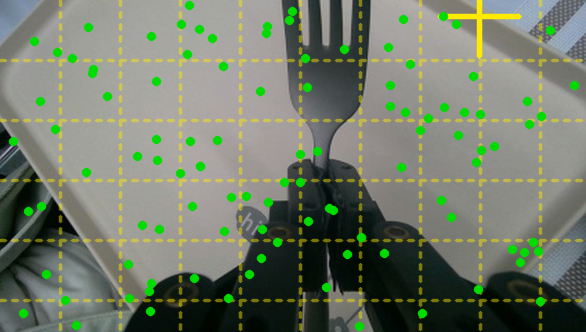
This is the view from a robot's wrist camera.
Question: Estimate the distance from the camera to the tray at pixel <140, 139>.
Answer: Seen from the camera, the tray at pixel <140, 139> lies at a depth of 21.5 cm.

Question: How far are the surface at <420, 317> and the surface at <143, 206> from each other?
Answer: The straight-line distance between the surface at <420, 317> and the surface at <143, 206> is 19.8 cm.

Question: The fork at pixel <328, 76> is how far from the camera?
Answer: The fork at pixel <328, 76> lies at roughly 9.8 cm from the camera.

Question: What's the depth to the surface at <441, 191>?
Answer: The surface at <441, 191> appears at a camera distance of 16.7 cm.

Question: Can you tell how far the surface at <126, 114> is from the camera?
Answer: Measured from the camera, the surface at <126, 114> is 22.1 cm away.

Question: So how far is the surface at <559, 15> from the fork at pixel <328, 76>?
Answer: The estimated distance from the fork at pixel <328, 76> to the surface at <559, 15> is 17.1 cm.

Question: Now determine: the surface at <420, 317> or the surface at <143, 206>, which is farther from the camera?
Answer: Comparing how far the surface at <420, 317> and the surface at <143, 206> are from the camera, the farther is the surface at <143, 206>.

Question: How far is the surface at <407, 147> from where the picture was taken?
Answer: From where the picture was taken, the surface at <407, 147> is about 17.5 cm away.

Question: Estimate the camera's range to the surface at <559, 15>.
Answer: The surface at <559, 15> lies at roughly 17.3 cm from the camera.

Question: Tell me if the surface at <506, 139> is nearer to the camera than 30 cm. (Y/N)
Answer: Y.

